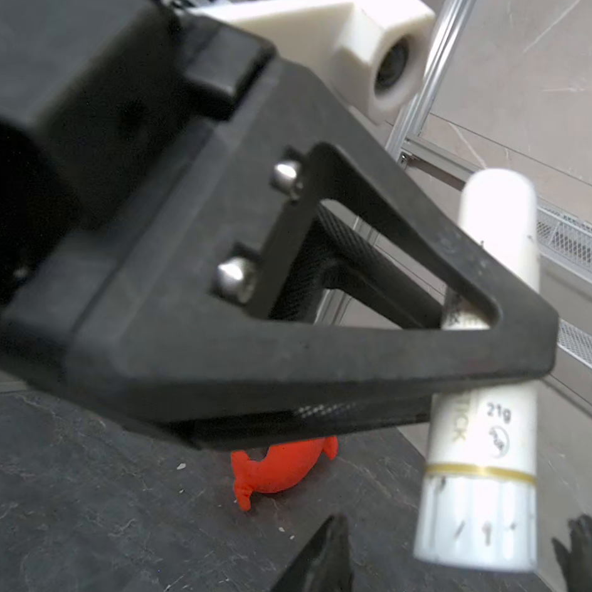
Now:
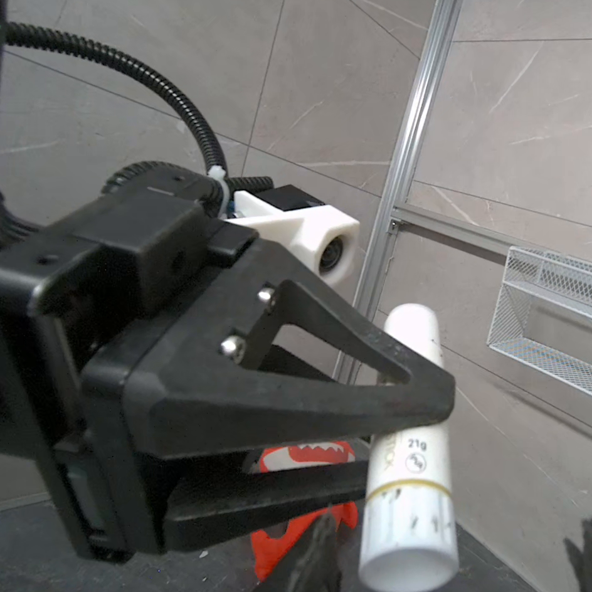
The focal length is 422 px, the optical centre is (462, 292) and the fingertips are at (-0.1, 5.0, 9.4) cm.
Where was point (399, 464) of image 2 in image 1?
[473, 439]
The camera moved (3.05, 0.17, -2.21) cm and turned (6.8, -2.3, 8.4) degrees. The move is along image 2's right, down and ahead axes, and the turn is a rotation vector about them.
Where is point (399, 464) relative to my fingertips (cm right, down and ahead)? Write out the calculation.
In image 1: (473, 439)
Lens distortion: small
With the camera's turn undone = (473, 439) rotated by (-6.8, 2.3, -8.4) degrees = (517, 494)
Shift in x = 517 - 399 = 118 px
Pixels from centre = 517 - 462 = 55 px
Depth = (focal length * move right - pixels from centre * move ahead) / shift = (422 * 3.05 - 55 * (-2.21)) / 118 = (1287.1 - (-121.55)) / 118 = 1408.65 / 118 = 11.9 cm
Right of the camera: about -1.8 cm
Down from the camera: about 4.5 cm
Offset = (right, down, depth) - fingertips = (-1.8, 4.5, 11.9) - (-0.1, 5.0, 9.4) = (-1.7, -0.5, 2.5) cm
Would closing now pinch that exact spot? no
